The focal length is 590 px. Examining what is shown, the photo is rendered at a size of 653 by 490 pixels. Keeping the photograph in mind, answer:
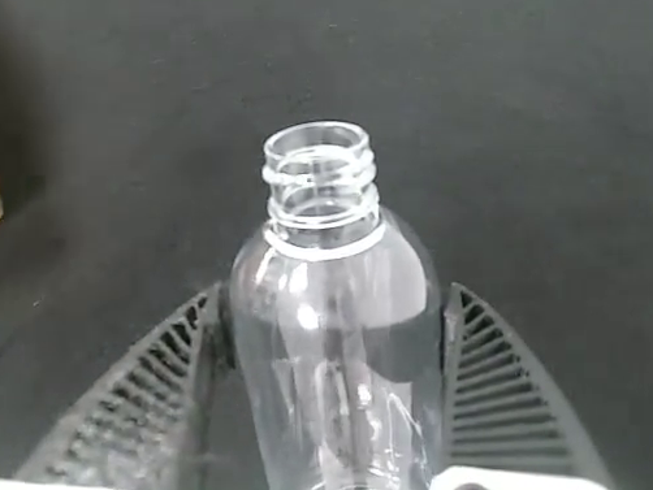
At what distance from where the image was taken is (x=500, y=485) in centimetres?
7.9

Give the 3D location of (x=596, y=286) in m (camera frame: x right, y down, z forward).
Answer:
(0.107, 0.016, 0.240)

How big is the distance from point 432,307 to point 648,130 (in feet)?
0.624

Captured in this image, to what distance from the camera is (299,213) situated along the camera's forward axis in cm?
11.0

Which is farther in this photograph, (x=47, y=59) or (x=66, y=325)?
(x=47, y=59)

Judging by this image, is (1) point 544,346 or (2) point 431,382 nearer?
(2) point 431,382

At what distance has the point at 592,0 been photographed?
0.909 ft

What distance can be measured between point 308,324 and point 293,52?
0.642ft

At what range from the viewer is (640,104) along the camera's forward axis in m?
0.261

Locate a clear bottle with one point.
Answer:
(329,277)

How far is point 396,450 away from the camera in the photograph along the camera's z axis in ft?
0.400

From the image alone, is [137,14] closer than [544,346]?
No

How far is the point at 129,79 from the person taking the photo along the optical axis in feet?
0.902

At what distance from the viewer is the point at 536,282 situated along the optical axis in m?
0.242

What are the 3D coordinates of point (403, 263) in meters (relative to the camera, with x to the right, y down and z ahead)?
(0.015, 0.004, 0.116)

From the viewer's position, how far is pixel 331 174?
10.9 cm

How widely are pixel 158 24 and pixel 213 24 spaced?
2.8 centimetres

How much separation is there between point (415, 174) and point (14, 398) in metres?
0.188
